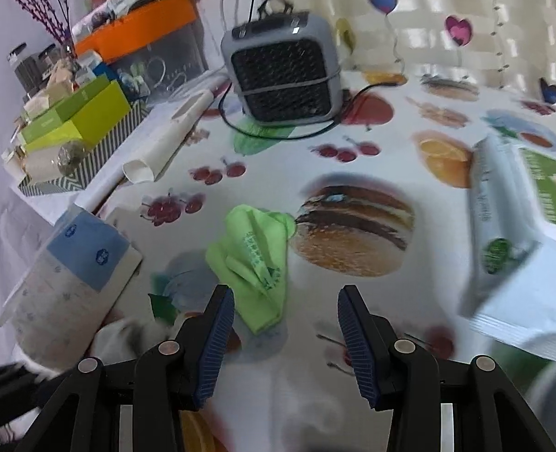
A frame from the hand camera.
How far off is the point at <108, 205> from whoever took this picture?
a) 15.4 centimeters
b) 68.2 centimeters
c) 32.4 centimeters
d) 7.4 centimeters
c
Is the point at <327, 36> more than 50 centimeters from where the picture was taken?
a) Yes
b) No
b
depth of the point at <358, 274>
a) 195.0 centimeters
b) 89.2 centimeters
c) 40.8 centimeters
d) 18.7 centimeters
d
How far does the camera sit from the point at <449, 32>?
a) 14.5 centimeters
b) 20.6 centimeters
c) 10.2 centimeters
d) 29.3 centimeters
d
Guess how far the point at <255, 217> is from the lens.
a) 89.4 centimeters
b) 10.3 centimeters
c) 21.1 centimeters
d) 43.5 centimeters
c
